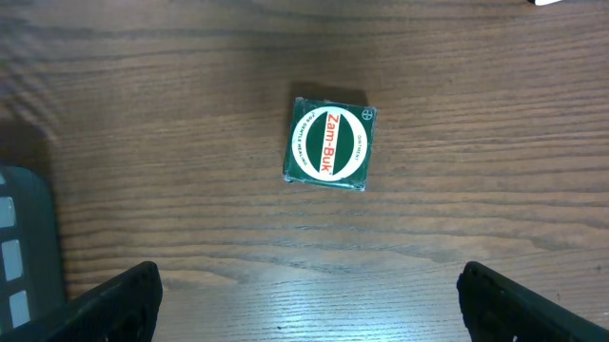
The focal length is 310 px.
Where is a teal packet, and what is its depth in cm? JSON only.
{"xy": [328, 151], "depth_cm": 23.0}
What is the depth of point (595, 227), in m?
0.244
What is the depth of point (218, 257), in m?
0.259
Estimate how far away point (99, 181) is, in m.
0.265
